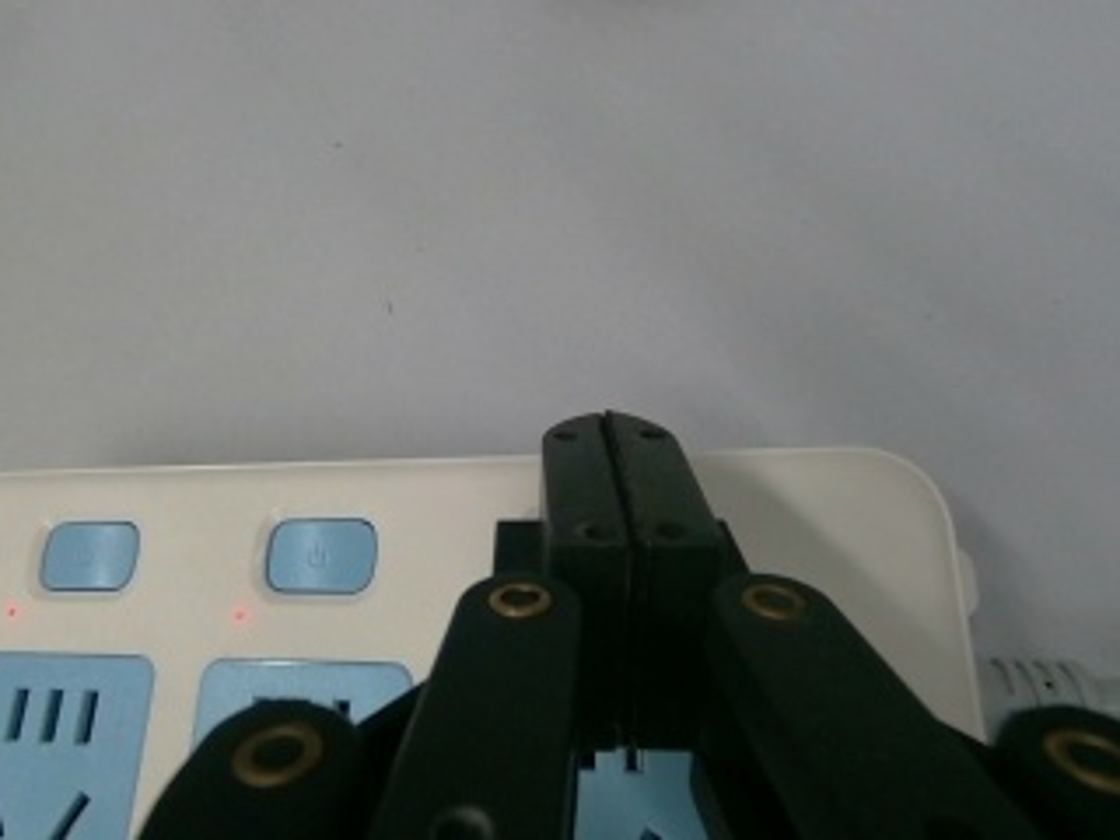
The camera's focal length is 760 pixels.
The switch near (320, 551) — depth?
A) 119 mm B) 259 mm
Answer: A)
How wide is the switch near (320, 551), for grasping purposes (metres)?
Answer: 0.011 m
